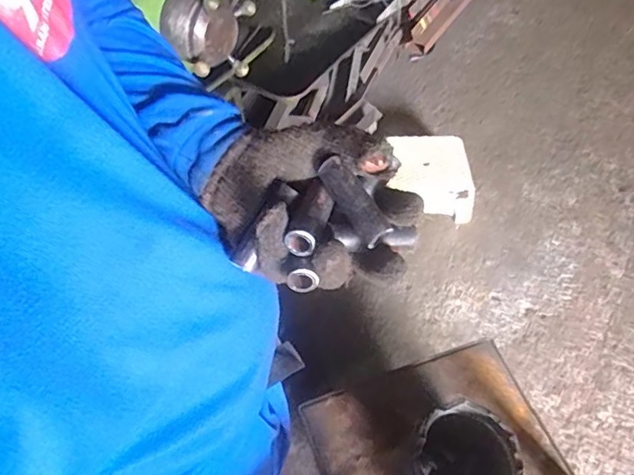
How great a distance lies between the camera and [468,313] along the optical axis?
155.0cm

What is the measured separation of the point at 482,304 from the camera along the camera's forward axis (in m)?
1.571

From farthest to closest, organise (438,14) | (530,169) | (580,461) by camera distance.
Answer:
(438,14) → (530,169) → (580,461)

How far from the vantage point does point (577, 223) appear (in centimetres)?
174.4

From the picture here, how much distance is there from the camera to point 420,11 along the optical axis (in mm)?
2423

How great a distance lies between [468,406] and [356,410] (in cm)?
25.6

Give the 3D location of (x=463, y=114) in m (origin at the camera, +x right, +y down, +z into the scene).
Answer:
(0.597, -0.494, 2.099)

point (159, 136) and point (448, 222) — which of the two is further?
point (448, 222)

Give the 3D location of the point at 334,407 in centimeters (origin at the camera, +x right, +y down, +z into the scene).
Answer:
(3.8, 35.1, 105.1)

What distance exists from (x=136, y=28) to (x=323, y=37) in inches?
71.44

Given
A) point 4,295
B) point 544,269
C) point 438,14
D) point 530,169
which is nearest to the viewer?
point 4,295

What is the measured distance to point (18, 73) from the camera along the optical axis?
0.233 metres

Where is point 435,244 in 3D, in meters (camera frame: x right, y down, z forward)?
(0.391, 0.024, 1.689)

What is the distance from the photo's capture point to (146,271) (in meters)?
0.313

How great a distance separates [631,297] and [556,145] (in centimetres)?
67.4

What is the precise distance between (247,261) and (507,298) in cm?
138.9

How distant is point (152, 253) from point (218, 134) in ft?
0.409

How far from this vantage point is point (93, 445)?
0.946 feet

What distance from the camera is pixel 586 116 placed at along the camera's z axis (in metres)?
2.050

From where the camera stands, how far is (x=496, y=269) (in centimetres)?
164.2

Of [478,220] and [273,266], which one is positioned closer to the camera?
[273,266]

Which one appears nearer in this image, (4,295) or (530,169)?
(4,295)

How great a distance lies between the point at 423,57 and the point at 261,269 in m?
2.156
